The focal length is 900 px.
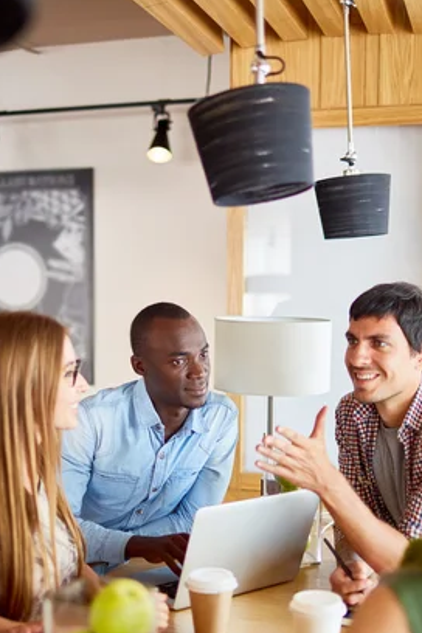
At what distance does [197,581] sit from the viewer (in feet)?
5.38

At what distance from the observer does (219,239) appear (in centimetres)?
521

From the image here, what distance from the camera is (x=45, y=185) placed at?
559 centimetres

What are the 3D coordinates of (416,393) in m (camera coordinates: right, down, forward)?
(0.56, 0.21, 2.47)

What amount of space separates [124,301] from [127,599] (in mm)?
4454

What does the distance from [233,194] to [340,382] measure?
2706 mm

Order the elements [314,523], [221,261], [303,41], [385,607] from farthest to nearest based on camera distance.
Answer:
[221,261]
[303,41]
[314,523]
[385,607]

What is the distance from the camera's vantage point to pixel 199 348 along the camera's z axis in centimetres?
296

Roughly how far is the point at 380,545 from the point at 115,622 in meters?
1.05

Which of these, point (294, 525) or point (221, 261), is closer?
point (294, 525)

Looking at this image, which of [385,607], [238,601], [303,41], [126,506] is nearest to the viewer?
[385,607]

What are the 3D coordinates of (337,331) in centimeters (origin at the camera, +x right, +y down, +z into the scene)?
(58, 7, 418)

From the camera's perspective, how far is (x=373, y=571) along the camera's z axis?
194 cm

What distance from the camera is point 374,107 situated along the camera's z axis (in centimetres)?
411

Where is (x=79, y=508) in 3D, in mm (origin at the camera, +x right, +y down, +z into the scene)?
(-411, 600, 2794)

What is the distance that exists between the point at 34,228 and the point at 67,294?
0.46 meters

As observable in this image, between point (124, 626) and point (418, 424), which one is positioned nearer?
point (124, 626)

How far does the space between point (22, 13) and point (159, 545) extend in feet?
5.32

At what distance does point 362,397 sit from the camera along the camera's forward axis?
8.18ft

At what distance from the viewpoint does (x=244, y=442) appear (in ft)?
14.0

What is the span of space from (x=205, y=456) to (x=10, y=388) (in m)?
1.29

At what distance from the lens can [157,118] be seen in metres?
5.26

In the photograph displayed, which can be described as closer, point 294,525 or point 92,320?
point 294,525
